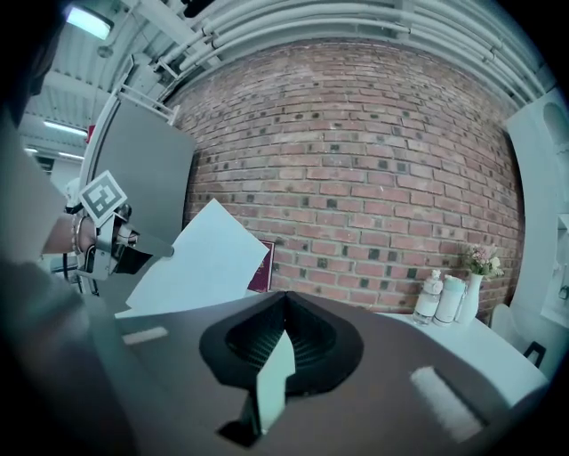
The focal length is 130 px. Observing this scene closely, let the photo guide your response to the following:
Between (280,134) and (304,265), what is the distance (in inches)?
23.50

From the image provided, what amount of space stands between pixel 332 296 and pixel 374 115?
0.800 meters

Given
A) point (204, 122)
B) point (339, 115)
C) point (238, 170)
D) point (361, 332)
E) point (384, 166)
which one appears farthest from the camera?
point (204, 122)

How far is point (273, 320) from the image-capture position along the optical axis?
0.085 metres

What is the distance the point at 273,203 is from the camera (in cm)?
56.8

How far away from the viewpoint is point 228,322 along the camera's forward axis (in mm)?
56

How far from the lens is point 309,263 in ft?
1.705

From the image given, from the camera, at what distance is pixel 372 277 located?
1.466 feet

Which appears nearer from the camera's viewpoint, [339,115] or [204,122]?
[339,115]

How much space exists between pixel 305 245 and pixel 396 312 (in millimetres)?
486

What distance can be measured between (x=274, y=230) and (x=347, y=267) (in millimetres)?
330

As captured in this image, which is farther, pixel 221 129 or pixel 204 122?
pixel 204 122

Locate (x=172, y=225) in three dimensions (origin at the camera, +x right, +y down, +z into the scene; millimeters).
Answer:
(-630, 1, 608)

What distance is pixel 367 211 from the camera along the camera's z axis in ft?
1.502

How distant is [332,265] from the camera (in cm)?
49.3

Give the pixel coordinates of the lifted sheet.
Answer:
(204, 263)

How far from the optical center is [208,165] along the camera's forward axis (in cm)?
69.5

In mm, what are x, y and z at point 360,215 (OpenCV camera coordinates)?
(273, -39, 466)
